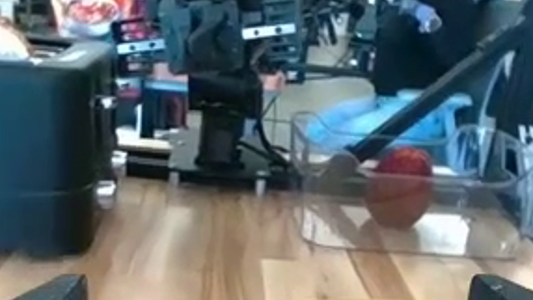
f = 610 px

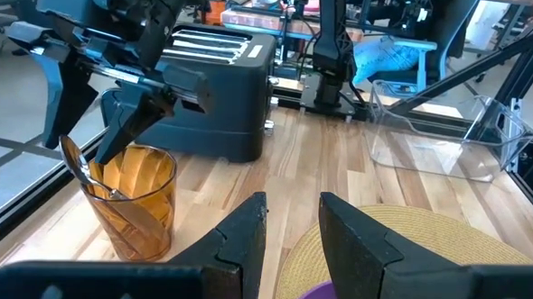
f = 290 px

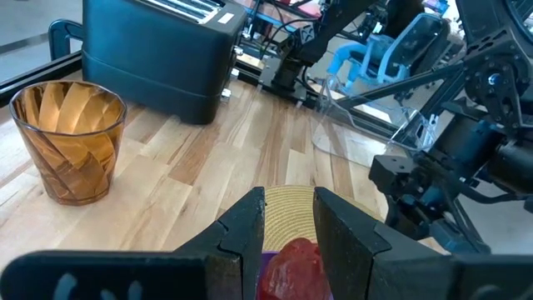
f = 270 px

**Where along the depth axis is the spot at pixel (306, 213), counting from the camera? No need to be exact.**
17 inches

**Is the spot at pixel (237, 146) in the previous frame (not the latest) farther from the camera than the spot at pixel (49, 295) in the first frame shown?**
yes

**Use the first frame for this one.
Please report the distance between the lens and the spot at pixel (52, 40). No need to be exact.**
27 inches

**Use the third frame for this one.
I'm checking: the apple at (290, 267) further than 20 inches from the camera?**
no

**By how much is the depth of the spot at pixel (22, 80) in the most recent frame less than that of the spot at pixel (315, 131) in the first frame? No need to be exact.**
15 inches

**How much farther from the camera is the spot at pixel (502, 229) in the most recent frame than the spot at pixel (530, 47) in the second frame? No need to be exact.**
70 inches

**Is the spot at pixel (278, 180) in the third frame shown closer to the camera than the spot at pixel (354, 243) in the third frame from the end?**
yes

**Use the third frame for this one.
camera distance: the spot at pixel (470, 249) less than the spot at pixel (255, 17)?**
yes

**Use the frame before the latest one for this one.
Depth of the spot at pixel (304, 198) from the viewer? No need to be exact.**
18 inches

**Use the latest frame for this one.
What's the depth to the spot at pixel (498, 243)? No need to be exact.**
84 inches

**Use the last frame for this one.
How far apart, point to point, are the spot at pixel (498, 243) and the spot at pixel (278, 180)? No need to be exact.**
101 inches

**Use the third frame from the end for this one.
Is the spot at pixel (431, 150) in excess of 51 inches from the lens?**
no

